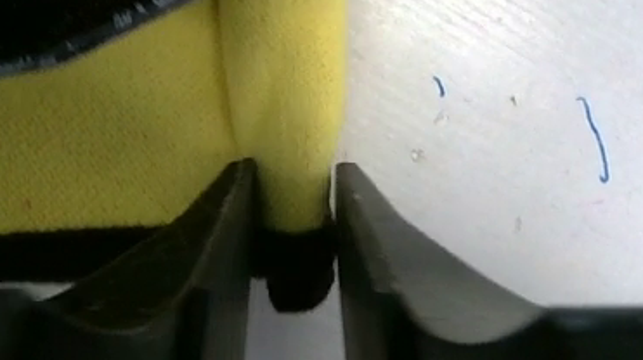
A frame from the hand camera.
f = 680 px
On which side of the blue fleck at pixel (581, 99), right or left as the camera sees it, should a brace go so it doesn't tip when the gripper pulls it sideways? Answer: left
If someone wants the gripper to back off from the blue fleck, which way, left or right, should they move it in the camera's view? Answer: left
